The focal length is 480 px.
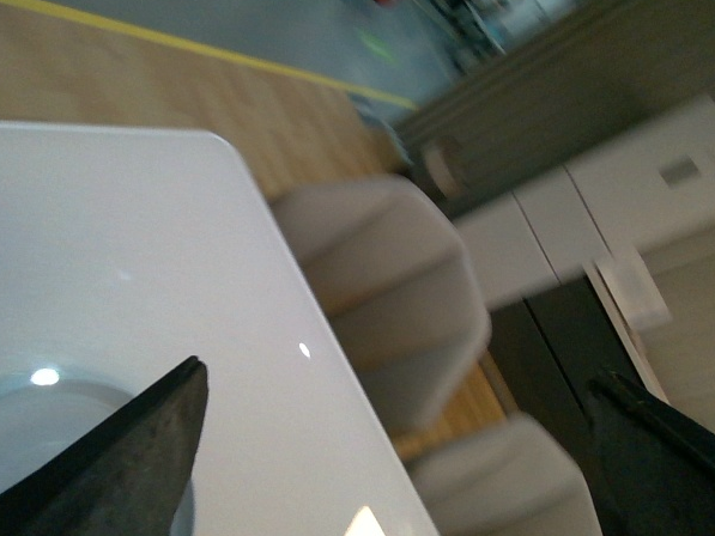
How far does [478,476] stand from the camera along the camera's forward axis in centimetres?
81.4

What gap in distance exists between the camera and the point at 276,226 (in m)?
0.726

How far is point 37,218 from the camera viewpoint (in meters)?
0.431

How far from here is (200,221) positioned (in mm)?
604

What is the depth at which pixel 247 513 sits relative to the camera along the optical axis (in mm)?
464

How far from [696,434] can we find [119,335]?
457 mm

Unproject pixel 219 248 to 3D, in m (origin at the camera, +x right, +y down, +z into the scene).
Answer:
(-0.177, -0.025, 0.612)

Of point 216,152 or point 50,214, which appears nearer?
point 50,214

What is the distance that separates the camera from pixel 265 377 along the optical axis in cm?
57.5

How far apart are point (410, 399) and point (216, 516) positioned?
0.427 meters

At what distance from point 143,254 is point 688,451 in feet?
1.707

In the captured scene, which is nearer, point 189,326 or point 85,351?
point 85,351

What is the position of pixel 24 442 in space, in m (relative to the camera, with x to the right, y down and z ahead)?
(-0.239, 0.125, 0.335)

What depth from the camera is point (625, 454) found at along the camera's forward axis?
87mm

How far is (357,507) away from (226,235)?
0.390 meters

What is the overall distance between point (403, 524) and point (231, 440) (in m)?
0.311

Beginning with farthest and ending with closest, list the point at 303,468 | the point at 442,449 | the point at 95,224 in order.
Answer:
the point at 442,449
the point at 303,468
the point at 95,224

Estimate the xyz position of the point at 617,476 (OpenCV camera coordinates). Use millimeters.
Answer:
(49, 39, 89)

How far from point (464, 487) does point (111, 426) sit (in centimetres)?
85.0

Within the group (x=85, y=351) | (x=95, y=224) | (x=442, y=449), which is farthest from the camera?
(x=442, y=449)

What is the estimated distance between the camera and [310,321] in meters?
0.696

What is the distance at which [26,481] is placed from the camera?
0.064 meters
